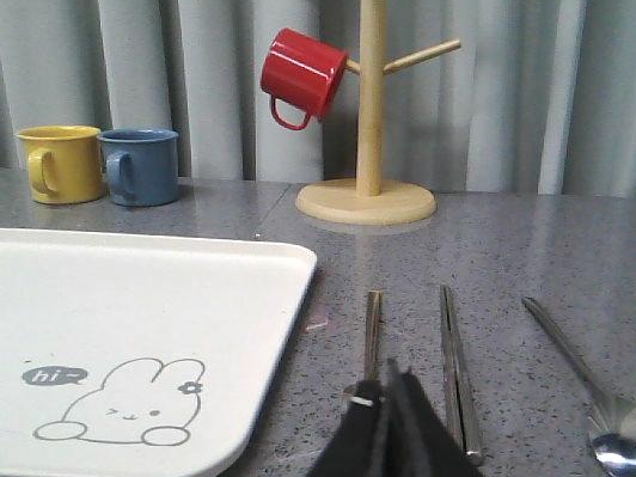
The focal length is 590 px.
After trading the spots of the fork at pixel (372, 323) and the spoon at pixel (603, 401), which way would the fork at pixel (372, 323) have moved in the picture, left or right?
Right
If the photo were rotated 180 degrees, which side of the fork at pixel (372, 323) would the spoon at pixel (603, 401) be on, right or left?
Left
